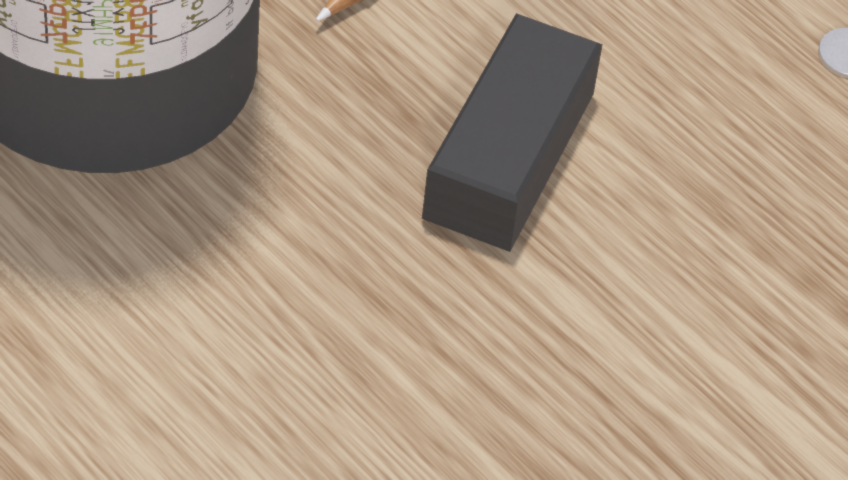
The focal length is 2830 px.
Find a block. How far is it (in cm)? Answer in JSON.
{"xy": [511, 132], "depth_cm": 78.1}
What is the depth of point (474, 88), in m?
0.792
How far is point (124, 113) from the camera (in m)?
0.774
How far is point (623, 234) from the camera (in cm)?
79.3
